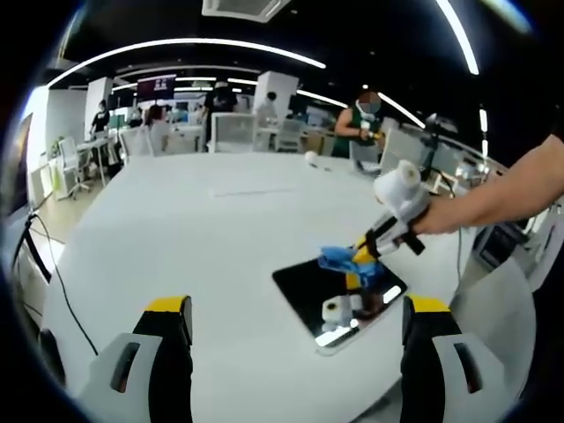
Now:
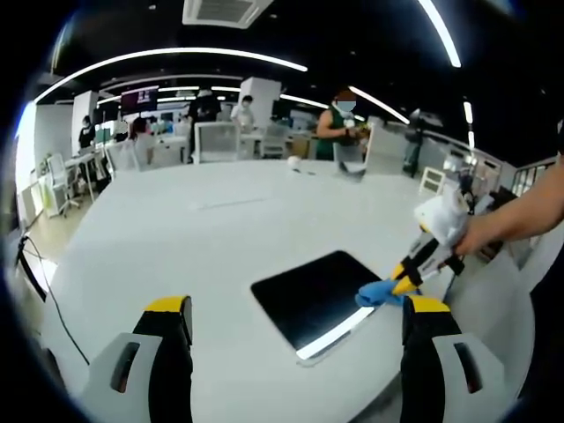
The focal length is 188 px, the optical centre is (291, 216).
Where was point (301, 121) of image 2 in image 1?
[316, 117]
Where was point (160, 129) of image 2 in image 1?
[175, 118]
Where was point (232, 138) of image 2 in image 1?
[248, 130]
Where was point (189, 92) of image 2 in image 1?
[205, 82]
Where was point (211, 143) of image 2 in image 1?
[226, 133]
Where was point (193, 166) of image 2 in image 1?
[208, 155]
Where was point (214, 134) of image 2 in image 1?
[230, 125]
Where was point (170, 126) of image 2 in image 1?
[185, 115]
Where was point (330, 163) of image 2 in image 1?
[346, 161]
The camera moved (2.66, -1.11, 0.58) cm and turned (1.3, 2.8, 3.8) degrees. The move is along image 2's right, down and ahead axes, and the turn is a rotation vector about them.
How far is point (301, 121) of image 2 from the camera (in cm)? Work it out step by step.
Match in image 1: (316, 117)
Lens distortion: too large to triangulate
Depth by eye ≈ 500.1 cm
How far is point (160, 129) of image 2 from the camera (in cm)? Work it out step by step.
Match in image 1: (175, 118)
Lens distortion: too large to triangulate
Depth by eye ≈ 363.2 cm
